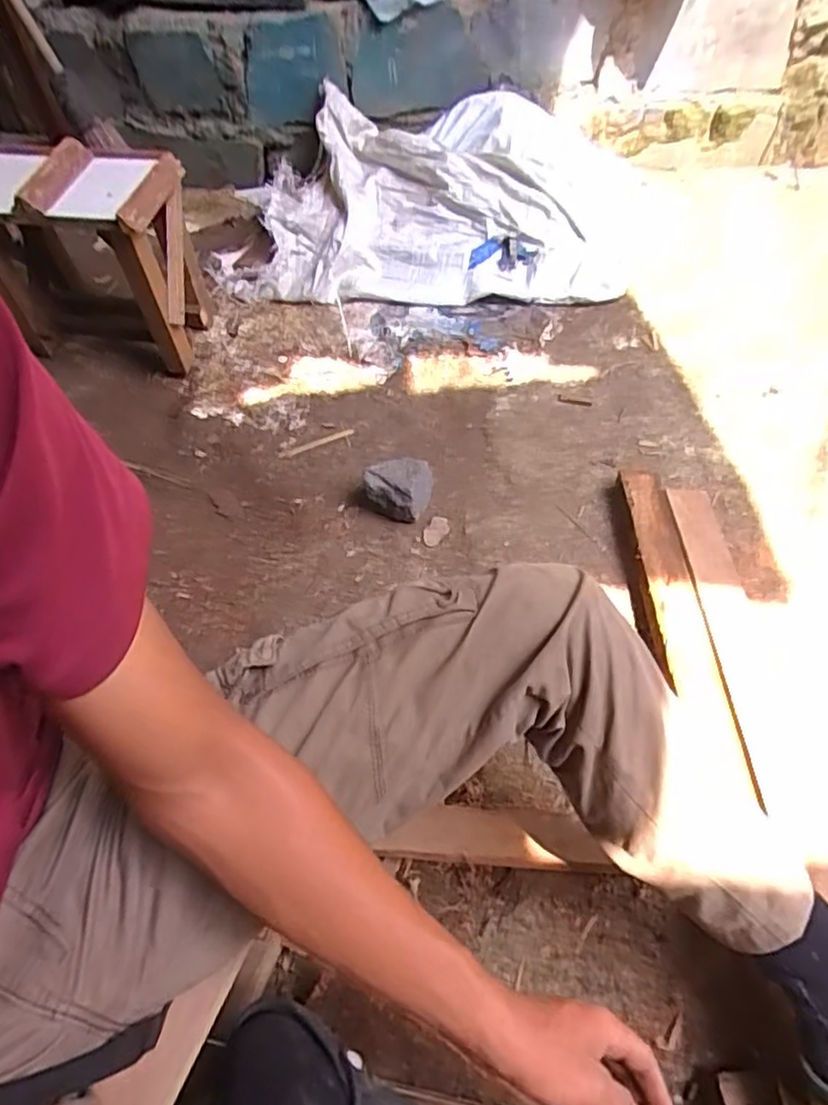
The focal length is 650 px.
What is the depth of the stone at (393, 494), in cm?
101.2
